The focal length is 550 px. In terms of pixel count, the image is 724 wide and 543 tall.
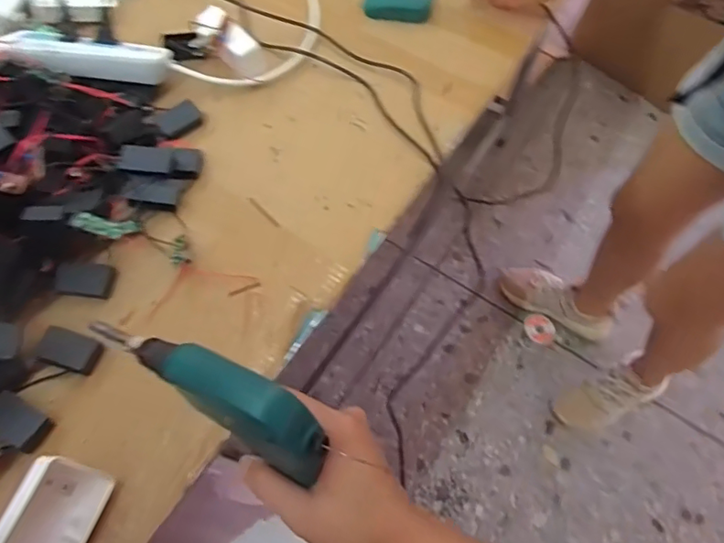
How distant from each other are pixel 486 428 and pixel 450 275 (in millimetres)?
371

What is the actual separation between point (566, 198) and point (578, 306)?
16.29 inches

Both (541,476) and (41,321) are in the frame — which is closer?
(41,321)

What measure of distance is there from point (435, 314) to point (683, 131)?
0.725 meters

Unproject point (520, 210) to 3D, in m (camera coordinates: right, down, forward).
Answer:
(0.434, -0.172, 1.499)

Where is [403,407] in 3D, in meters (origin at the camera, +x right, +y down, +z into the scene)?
(0.091, 0.297, 1.256)

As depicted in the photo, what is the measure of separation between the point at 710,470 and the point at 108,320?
1272 millimetres

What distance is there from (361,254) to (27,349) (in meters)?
0.300

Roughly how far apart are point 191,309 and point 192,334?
23mm

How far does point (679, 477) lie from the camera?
1.274 metres

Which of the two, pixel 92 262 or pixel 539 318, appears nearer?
pixel 92 262

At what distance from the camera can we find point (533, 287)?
1.339 m

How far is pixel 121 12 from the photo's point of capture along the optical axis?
0.685 m

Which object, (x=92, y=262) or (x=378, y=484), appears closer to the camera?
(x=378, y=484)

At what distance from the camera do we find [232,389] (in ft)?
1.028

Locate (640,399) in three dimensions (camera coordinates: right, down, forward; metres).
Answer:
(0.603, 0.273, 1.229)

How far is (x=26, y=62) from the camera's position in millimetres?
531

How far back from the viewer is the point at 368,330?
130.5 cm

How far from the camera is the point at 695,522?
1210mm

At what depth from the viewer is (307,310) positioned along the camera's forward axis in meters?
0.509

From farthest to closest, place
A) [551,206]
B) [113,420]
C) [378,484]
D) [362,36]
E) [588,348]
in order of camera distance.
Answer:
[551,206] > [588,348] > [362,36] > [113,420] > [378,484]

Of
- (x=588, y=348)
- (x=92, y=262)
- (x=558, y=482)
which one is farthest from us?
(x=588, y=348)

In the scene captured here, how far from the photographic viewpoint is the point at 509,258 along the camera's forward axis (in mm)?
1461
